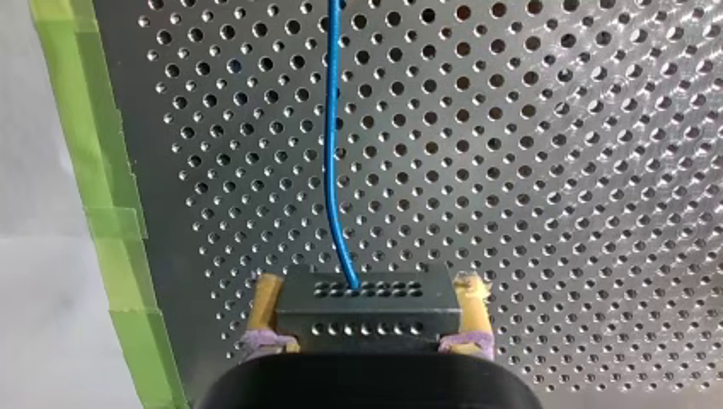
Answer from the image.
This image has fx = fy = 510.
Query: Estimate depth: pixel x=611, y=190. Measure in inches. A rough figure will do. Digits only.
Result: 13
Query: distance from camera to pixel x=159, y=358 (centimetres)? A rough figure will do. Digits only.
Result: 42
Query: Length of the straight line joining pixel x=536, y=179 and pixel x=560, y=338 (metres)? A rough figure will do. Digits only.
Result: 0.14
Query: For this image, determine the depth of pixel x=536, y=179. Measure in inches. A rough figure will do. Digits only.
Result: 13
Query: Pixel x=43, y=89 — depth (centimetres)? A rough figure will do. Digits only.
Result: 33
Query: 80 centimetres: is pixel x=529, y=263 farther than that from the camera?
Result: no
